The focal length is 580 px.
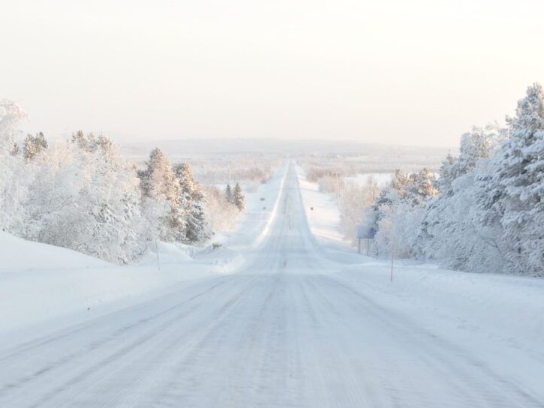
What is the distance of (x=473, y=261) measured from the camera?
37.4 meters

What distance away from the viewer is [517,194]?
2971 cm

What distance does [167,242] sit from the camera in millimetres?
63368

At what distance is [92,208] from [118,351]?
34.1 m

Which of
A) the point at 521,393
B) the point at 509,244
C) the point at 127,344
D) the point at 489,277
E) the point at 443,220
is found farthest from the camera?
the point at 443,220

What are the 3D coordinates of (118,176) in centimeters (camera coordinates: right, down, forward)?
(-1199, -215, 4620)

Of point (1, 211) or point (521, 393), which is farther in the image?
point (1, 211)

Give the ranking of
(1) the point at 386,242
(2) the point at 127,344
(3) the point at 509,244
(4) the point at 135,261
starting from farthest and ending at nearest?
(1) the point at 386,242
(4) the point at 135,261
(3) the point at 509,244
(2) the point at 127,344

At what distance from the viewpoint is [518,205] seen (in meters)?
30.5

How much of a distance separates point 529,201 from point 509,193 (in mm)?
1418

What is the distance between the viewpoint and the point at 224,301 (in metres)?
15.0

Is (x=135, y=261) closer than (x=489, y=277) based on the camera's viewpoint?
No

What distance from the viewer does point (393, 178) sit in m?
79.4

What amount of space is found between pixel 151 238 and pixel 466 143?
31224 mm

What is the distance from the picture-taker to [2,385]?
237 inches

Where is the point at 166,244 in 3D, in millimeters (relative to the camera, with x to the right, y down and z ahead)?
(-10441, 4039, 58093)

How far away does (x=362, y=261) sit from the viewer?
186ft

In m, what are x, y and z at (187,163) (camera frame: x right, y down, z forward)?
(-10.65, -5.05, 73.82)

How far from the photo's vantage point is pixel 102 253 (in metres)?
43.2

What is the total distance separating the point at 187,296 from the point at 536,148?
63.0 feet

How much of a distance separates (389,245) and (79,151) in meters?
37.8

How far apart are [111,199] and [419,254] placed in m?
30.2

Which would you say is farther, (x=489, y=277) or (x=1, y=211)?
(x=1, y=211)
